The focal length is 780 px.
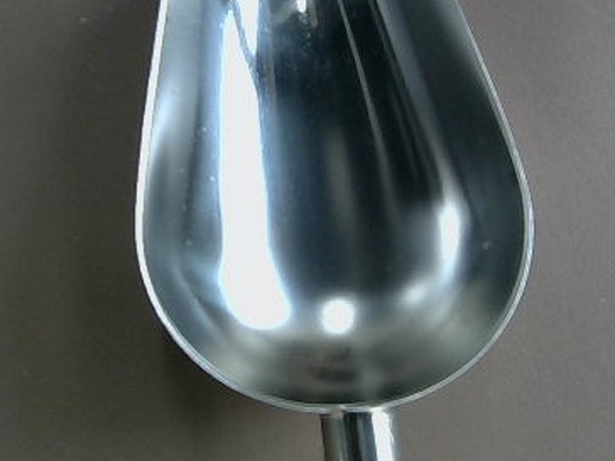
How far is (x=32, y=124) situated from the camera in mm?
237

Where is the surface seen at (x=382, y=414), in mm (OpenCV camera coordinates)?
(21, 52, 219)

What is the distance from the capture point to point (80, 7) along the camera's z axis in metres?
0.239

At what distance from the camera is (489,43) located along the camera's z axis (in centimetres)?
23.8

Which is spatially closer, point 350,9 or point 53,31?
point 350,9

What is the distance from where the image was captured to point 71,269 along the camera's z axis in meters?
0.234

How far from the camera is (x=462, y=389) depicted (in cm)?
23.1

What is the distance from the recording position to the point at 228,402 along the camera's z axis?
23.1cm

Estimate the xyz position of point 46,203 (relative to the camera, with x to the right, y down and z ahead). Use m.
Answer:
(-0.079, -0.008, 0.235)

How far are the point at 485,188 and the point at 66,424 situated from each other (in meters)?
0.139

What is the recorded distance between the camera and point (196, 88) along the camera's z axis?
209 millimetres

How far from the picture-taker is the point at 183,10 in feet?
0.698

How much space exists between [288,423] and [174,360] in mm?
38

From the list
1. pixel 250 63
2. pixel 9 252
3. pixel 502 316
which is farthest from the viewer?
pixel 9 252

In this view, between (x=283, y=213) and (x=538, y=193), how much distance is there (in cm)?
8.2

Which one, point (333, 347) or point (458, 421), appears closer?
point (333, 347)

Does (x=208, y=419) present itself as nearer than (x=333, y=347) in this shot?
No

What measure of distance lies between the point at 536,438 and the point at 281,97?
124mm

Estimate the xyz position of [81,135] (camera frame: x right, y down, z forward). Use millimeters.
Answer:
(-68, -29, 237)

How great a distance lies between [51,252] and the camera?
23.4cm

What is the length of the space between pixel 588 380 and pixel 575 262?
0.035 meters

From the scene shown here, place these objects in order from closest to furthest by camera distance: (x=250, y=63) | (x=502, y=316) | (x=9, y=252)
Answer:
(x=502, y=316), (x=250, y=63), (x=9, y=252)
